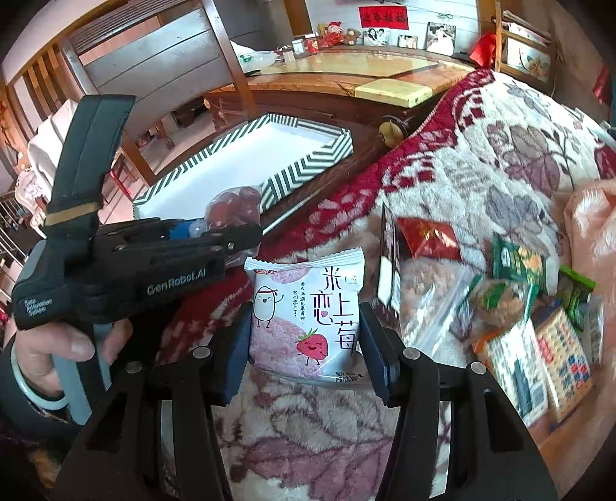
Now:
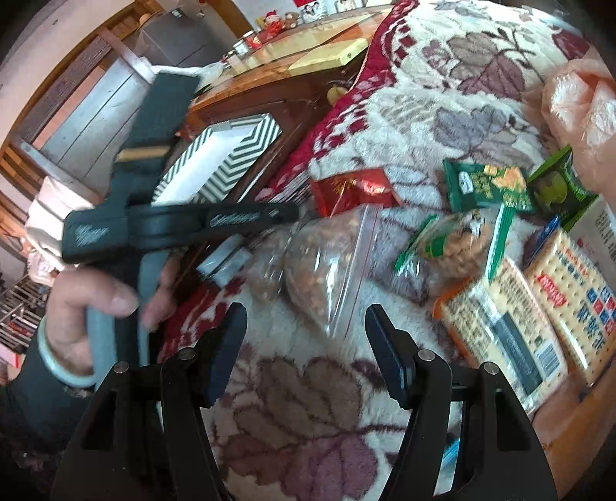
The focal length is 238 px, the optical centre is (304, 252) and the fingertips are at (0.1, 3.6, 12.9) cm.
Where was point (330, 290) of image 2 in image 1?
[420, 320]
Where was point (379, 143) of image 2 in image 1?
[444, 199]
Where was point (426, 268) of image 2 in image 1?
[473, 315]
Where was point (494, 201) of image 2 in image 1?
[521, 277]
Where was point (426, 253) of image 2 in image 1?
[484, 304]
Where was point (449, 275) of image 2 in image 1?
[491, 322]
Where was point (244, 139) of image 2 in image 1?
[324, 146]
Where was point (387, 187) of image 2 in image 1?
[456, 244]
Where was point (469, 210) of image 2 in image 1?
[508, 279]
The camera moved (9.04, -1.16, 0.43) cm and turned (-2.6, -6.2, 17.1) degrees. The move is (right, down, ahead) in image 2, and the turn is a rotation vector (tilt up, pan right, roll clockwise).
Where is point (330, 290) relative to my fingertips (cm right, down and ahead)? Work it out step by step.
In image 1: (420, 320)
Lens distortion: too large to triangulate
Depth by eye ≈ 14.7 cm
Right of the camera = (x - centre x) * depth / focal length = (330 - 304) * 14.7 / 238 = 1.6 cm
Down from the camera = (y - centre y) * depth / focal length = (290 - 252) * 14.7 / 238 = 2.3 cm
Offset = (right, down, depth) - fingertips = (1.6, 2.3, 14.7) - (0.1, 3.6, 12.9) = (1.5, -1.3, 1.8) cm
Would closing now pinch that exact spot? no
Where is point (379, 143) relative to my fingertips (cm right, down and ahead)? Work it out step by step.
In image 1: (444, 199)
Lens distortion: too large to triangulate
Depth by eye ≈ 22.5 cm
Right of the camera ≈ 7.9 cm
Down from the camera ≈ -11.6 cm
Offset = (right, down, depth) - fingertips = (7.9, -11.6, 22.5) - (0.1, 3.6, 12.9) = (7.8, -15.2, 9.6) cm
Would closing now pinch that exact spot? no
